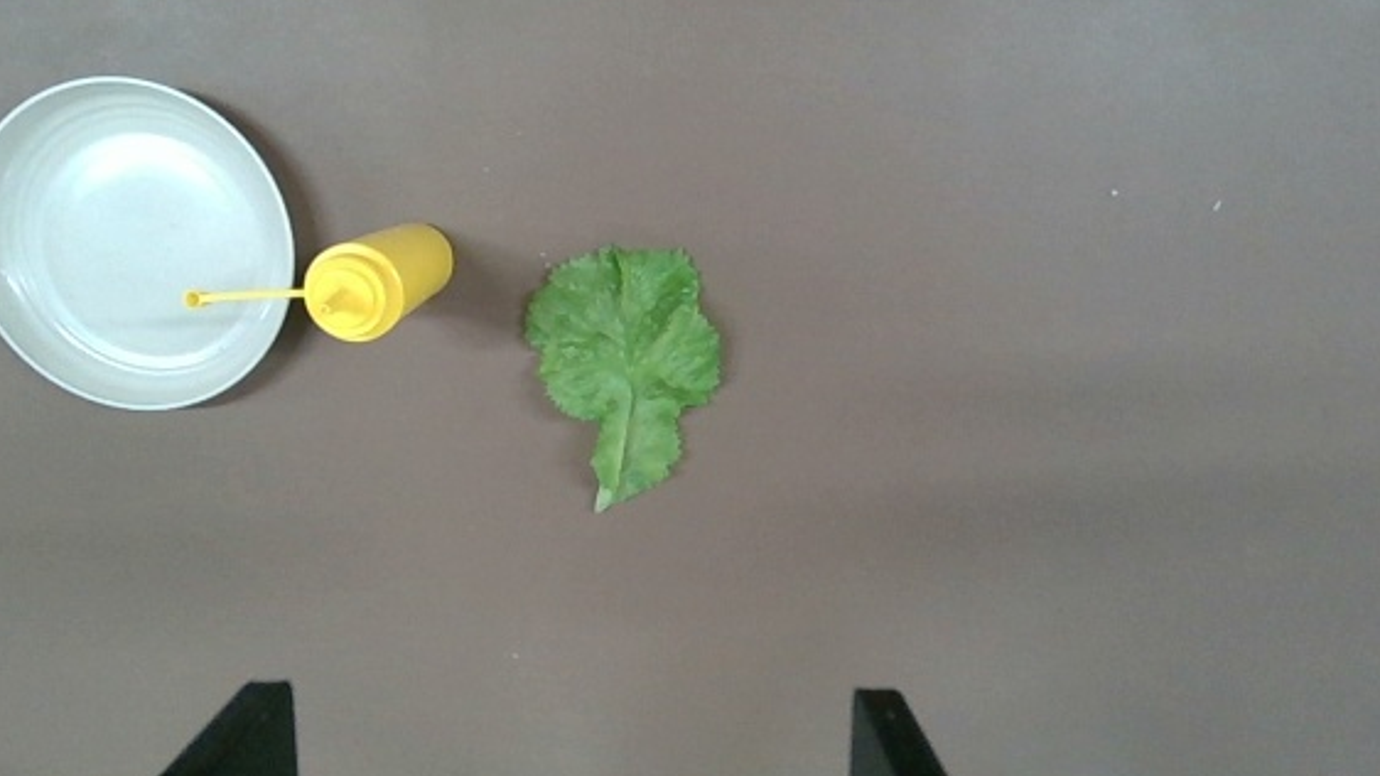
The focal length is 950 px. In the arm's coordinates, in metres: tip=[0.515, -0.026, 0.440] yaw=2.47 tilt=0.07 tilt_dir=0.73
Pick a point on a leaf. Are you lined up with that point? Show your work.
Leaf: pixel (624, 342)
Where the gripper would land: (628, 332)
Gap right in the picture ≈ -0.001 m
Gap up in the picture ≈ -0.006 m
Picture right, in the arm's axes = (cos(yaw), sin(yaw)) = (cos(2.47), sin(2.47)) = (-0.783, 0.622)
Picture up, in the arm's axes = (-sin(yaw), cos(yaw)) = (-0.622, -0.783)
Move = gap right * picture right + gap up * picture up = -0.001 * (-0.783, 0.622) + (-0.006) * (-0.622, -0.783) = (0.005, 0.004) m
Target = tip + move = (0.515, -0.026) + (0.005, 0.004) = (0.520, -0.022) m
Distance to move = sqrt(0.005^2 + 0.004^2) = 0.006 m
Lined up (within 0.02 m)? 0.006 < 0.02, so yes
